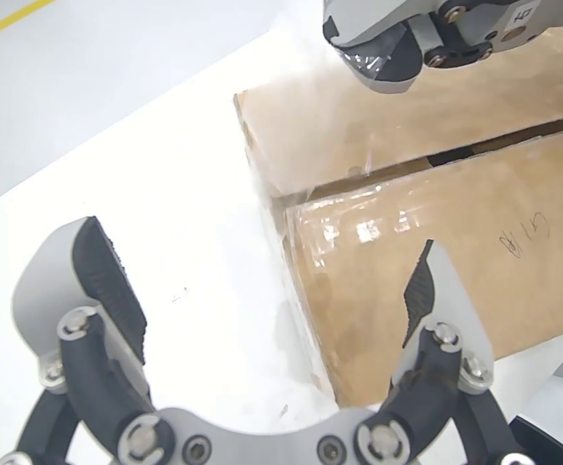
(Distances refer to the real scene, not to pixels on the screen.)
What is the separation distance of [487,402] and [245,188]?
0.36 m

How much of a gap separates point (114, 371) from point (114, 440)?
16mm

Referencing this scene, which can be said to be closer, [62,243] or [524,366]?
[62,243]

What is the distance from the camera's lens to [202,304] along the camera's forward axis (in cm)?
36.3

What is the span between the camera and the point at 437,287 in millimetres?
102

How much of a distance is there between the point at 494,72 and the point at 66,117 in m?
1.51

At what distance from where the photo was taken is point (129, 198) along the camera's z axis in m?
0.41

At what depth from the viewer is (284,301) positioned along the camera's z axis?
1.190 feet

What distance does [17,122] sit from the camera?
49.27 inches

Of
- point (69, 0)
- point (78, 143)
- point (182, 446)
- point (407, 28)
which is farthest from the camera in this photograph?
point (69, 0)

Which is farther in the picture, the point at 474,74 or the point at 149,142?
the point at 149,142

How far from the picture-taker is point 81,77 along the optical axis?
4.376 ft

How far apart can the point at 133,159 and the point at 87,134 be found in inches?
39.66

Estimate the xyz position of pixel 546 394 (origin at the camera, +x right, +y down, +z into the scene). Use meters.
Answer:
(0.503, 0.307, 0.588)

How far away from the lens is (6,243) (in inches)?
15.51

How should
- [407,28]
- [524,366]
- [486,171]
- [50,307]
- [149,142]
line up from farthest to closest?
1. [149,142]
2. [524,366]
3. [486,171]
4. [407,28]
5. [50,307]

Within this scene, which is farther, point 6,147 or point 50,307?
point 6,147

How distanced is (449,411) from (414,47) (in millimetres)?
139

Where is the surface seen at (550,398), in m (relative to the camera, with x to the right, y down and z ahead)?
(0.505, 0.312, 0.582)

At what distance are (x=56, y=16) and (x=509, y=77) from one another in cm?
209.8

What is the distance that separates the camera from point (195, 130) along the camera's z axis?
1.477ft

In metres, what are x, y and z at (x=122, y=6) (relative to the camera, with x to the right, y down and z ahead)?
(-0.807, -1.151, 1.511)

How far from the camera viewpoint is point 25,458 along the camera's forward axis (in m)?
0.06
